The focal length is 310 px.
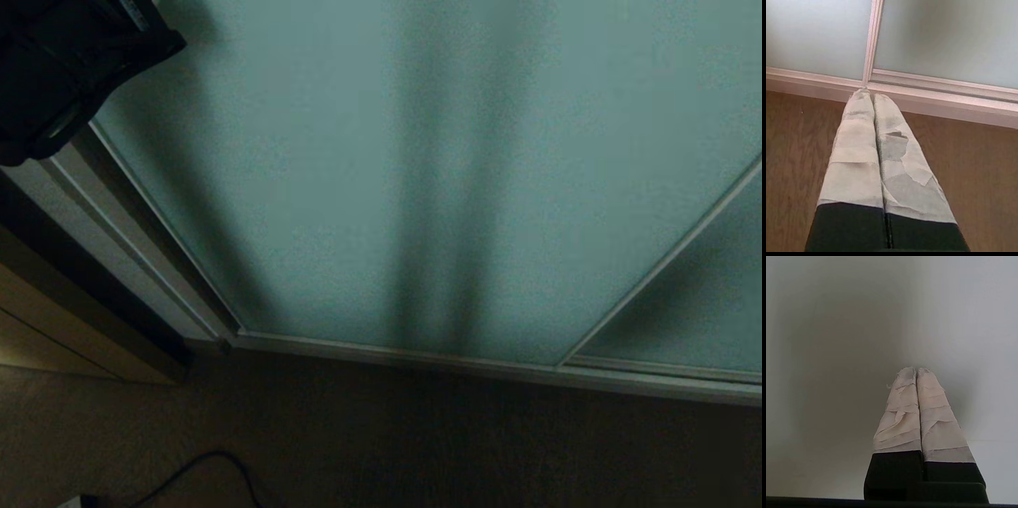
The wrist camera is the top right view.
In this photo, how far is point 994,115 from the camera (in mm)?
838

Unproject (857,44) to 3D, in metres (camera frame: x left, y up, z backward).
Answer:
(0.075, 0.172, -0.639)

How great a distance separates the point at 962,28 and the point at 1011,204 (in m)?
0.459

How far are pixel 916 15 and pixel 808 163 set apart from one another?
42.6 centimetres

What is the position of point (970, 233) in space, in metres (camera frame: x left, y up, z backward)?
(-0.176, -0.248, -0.750)

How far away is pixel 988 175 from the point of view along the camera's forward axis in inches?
32.33

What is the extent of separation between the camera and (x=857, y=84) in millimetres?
757

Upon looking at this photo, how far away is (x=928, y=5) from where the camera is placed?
532mm

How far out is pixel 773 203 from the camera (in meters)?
0.689

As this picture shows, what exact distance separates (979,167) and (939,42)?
1.194 ft

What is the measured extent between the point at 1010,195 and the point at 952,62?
1.222 ft

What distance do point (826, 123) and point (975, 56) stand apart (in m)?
0.392

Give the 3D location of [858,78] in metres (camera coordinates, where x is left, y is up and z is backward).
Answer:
(0.086, 0.118, -0.753)

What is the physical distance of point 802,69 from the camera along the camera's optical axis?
2.438 feet

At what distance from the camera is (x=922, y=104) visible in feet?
2.675

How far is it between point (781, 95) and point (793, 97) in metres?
0.033

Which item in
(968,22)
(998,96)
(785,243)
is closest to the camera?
(968,22)

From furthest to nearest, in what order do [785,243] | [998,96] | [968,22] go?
[998,96], [785,243], [968,22]

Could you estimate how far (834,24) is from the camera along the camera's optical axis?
59.4 cm

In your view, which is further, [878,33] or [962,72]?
[962,72]

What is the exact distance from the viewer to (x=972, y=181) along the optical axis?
2.644ft

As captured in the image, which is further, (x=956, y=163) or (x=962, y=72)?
(x=956, y=163)

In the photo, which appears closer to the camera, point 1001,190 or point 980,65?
point 980,65
